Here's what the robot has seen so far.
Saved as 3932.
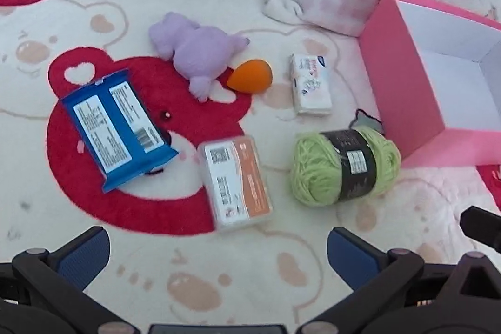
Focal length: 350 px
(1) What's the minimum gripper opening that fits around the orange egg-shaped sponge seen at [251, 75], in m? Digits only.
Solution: 0.051
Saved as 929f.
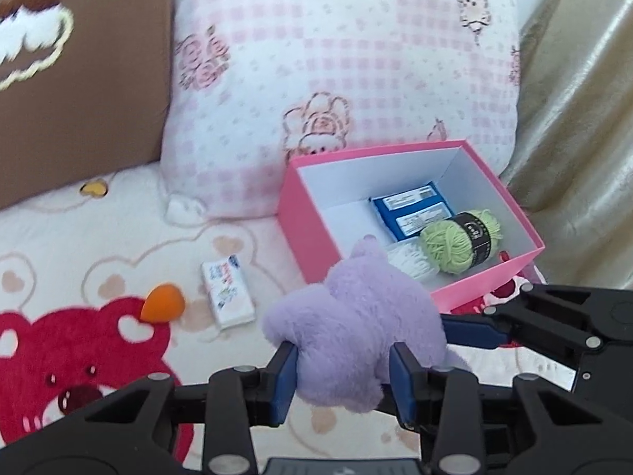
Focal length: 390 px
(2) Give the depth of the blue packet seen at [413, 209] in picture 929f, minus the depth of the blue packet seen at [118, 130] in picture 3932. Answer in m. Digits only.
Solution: 0.219
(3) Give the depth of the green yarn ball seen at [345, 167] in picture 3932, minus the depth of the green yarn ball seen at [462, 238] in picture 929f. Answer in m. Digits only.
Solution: -0.180
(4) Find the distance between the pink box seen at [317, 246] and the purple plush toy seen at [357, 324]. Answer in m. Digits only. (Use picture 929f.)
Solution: 0.266
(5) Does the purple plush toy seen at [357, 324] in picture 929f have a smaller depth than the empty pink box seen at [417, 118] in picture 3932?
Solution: Yep.
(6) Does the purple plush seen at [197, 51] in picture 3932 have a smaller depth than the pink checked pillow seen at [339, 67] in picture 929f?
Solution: Yep.
